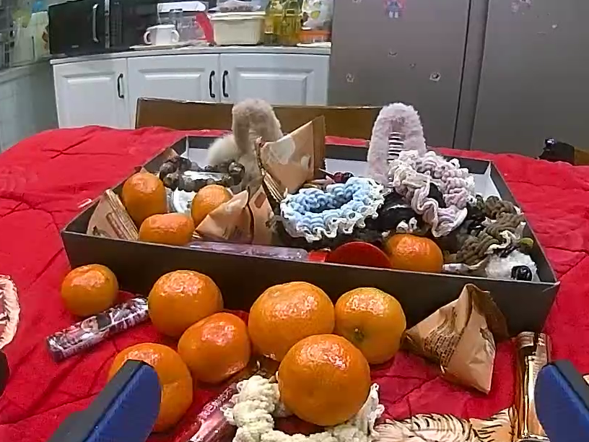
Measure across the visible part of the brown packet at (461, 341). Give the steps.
Actual size: about 4.3 cm
Endpoints: (441, 369), (493, 299)
Apparent size = sqrt((493 - 441)^2 + (369 - 299)^2) = 87 px
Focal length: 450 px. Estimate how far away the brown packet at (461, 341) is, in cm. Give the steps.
Depth = focal length * actual size / apparent size = 450 * 4.3 / 87 = 22.2 cm
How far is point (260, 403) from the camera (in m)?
0.176
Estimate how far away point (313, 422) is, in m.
0.174
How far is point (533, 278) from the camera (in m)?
0.254
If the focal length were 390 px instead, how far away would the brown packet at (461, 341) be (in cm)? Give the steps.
Depth = focal length * actual size / apparent size = 390 * 4.3 / 87 = 19.3 cm
